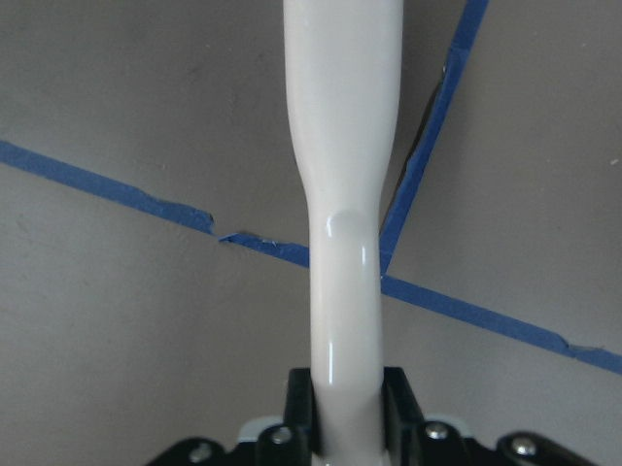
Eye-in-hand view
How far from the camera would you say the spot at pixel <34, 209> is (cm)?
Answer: 21.6 cm
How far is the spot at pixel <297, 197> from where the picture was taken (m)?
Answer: 0.219 m
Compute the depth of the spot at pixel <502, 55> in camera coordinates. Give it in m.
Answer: 0.211 m
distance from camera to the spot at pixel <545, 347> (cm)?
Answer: 23.3 cm
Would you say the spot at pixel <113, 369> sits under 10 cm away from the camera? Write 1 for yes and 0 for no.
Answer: 0
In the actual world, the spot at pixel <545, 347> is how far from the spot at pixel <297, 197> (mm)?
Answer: 149 mm
